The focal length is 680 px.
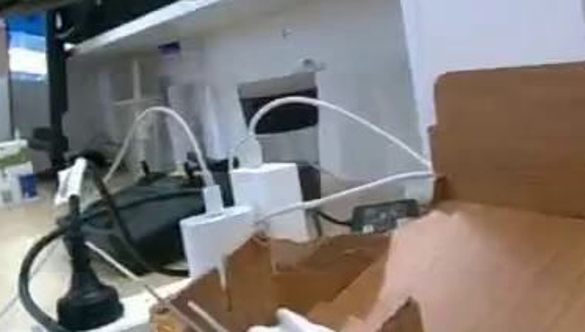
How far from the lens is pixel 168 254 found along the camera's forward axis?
542 millimetres

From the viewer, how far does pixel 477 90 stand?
292 mm

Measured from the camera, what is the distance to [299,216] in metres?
0.43

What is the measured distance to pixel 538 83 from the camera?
26.7 cm

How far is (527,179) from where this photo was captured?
282 millimetres

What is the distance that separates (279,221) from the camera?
1.379 feet

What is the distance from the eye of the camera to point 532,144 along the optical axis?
0.28 m

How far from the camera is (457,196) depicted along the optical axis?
1.034 feet
